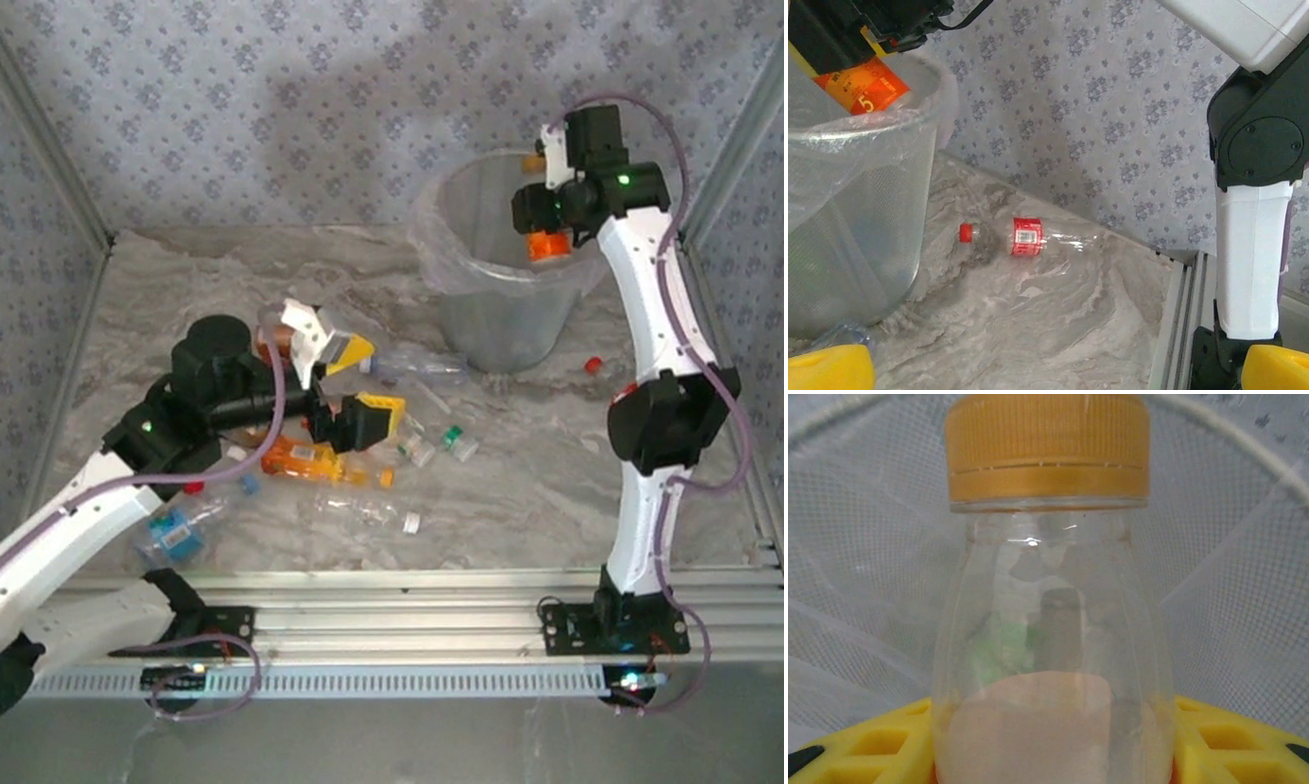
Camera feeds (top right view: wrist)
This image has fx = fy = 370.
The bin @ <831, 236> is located 31.8 cm from the end effector's fingertips.
